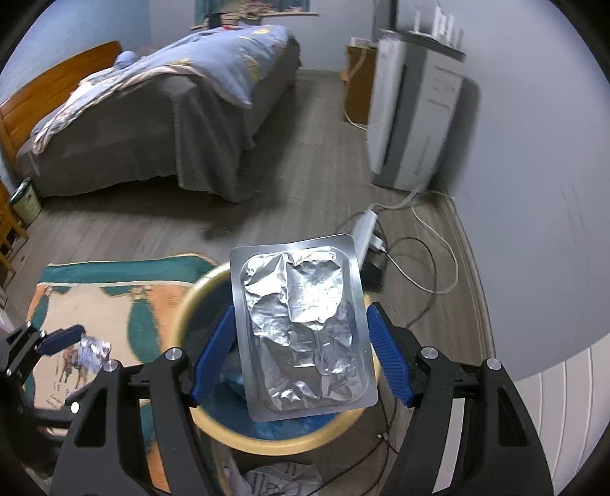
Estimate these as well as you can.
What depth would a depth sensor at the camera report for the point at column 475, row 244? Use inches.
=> 22.4 in
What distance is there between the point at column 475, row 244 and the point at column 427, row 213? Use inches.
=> 10.0 in
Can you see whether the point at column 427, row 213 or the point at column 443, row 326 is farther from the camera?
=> The point at column 427, row 213
